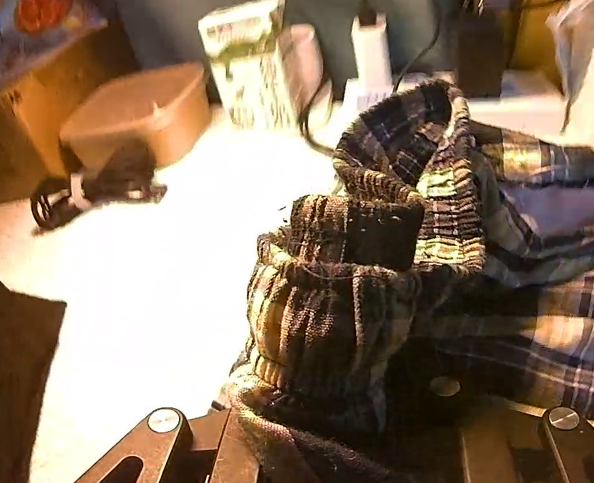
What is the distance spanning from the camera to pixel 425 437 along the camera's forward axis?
74mm

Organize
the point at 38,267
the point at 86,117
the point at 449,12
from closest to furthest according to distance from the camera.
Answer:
the point at 449,12 → the point at 38,267 → the point at 86,117

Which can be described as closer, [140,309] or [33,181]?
[140,309]

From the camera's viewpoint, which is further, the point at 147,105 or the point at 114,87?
the point at 114,87

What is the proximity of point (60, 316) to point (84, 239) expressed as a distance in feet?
0.257

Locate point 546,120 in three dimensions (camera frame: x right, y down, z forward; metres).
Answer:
(0.194, -0.094, 0.243)

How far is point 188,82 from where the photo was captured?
1.089ft

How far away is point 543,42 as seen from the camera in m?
0.225

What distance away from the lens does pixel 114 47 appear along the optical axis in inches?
15.31

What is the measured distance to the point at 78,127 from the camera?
1.102 feet

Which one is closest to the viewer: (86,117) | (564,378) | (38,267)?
(564,378)

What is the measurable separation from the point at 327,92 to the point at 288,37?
7.8 cm

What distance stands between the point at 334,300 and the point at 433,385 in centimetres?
3.4

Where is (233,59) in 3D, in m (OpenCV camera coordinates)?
(-0.055, -0.142, 0.279)

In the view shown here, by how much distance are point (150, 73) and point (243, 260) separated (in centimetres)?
26.7

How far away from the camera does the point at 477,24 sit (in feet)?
0.716

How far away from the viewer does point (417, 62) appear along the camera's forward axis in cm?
28.3

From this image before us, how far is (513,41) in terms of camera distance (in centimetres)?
24.0

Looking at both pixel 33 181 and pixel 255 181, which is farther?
pixel 33 181

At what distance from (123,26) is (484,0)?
38.4cm

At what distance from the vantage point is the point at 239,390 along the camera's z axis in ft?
0.242

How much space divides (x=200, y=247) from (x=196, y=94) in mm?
162

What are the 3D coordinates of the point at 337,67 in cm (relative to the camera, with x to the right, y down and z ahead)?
(3.3, -16.0, 32.8)
